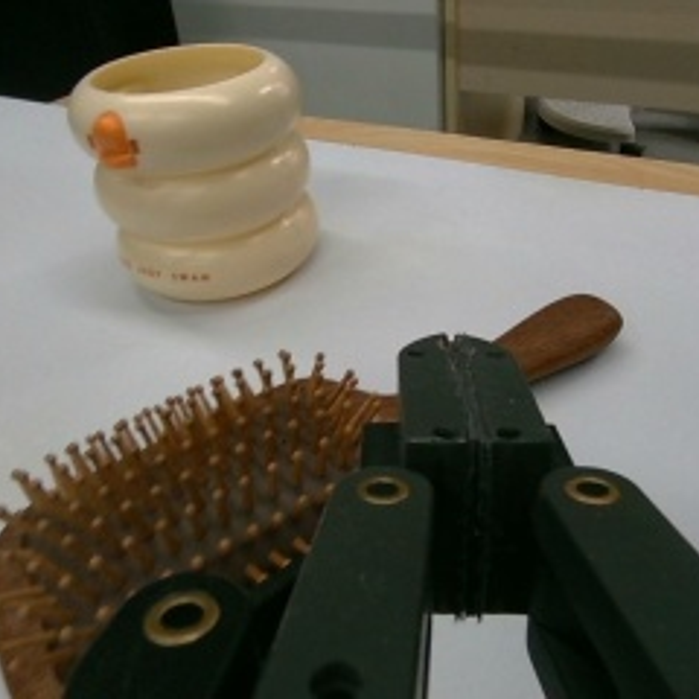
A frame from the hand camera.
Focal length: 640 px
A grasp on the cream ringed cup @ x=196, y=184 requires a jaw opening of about 95 mm.
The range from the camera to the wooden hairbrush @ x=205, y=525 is 123 mm.
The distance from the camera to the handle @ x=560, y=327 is 251 mm.
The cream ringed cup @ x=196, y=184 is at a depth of 271 mm.
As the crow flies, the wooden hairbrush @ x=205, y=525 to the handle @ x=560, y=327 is 169 mm.
